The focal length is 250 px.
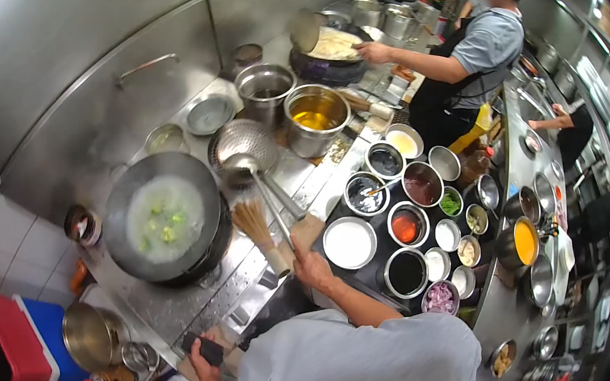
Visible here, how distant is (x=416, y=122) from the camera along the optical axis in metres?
1.188

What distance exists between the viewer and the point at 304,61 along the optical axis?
1.092 m

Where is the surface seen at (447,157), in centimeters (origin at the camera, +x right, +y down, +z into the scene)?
(59.8, -13.1, 90.2)

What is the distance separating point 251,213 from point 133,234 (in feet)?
1.371

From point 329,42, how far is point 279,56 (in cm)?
27.6

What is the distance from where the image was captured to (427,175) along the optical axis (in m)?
0.883

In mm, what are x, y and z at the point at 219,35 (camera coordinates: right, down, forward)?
(-388, -745, 968)

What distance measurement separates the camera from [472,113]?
3.128ft

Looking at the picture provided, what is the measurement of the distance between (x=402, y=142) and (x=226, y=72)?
3.019ft

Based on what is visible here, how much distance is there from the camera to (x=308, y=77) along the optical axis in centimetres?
112.1

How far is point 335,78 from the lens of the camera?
1152 millimetres

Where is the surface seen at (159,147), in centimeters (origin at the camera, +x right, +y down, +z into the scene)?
(-60.2, -18.1, 89.5)

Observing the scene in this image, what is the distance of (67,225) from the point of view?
2.099ft

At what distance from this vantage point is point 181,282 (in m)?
0.753

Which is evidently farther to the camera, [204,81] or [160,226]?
[204,81]

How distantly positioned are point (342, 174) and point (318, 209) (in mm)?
211

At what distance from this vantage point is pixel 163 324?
0.663 m

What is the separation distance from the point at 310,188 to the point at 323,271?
1.291 ft

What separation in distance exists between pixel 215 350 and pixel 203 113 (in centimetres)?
92.5
